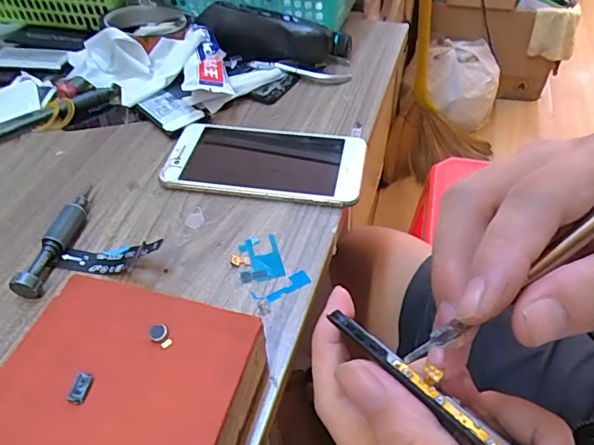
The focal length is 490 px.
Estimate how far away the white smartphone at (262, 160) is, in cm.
39.0
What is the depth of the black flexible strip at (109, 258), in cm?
32.9
